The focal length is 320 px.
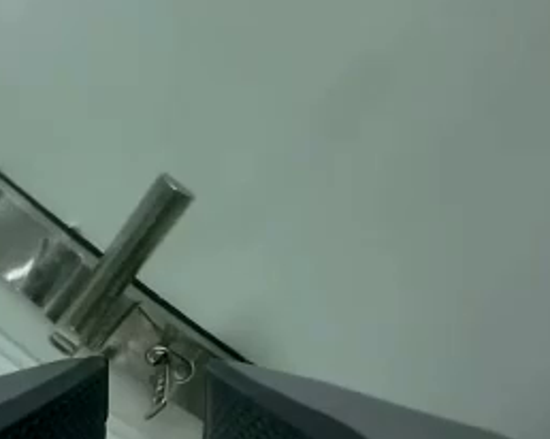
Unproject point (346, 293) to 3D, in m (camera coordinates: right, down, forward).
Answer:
(0.051, 0.050, 0.232)

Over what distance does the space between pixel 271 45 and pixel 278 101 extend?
0.03 metres

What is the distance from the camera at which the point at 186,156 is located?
0.19 m

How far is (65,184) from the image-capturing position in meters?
0.18

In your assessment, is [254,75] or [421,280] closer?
[254,75]

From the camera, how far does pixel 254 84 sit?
0.18m

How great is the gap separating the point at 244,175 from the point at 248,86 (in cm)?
5.4

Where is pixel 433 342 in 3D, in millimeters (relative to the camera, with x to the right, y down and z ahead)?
(133, 96, 262)

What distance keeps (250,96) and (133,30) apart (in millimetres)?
82

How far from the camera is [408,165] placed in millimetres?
215

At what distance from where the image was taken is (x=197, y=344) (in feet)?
0.73

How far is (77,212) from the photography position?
0.599 feet

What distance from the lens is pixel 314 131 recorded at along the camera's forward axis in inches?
7.81

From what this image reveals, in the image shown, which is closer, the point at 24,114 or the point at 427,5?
the point at 24,114

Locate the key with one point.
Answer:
[160,374]

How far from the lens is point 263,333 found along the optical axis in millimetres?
230

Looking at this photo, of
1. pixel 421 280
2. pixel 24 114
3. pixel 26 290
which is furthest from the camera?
pixel 421 280

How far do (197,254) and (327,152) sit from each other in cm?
10.4
